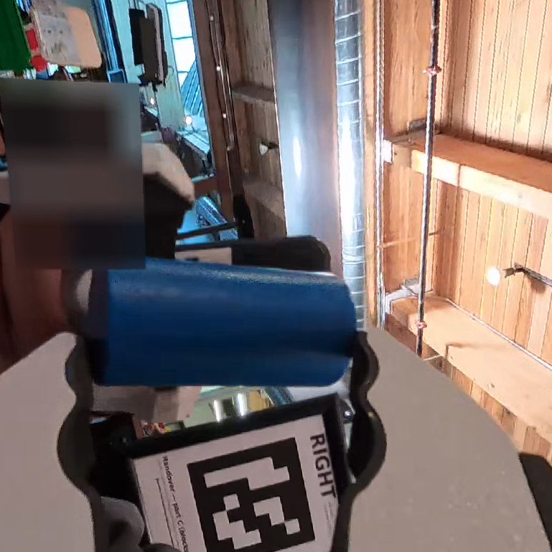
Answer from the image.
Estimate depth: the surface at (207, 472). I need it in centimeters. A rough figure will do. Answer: 72cm, roughly.
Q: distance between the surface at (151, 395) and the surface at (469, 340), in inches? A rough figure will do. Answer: Around 172in, point to point.
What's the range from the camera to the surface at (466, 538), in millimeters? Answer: I'd estimate 73mm.
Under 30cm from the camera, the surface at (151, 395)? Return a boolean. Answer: true
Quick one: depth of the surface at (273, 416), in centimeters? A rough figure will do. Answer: 75cm.
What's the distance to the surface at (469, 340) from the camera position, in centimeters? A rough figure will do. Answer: Roughly 426cm from the viewpoint.
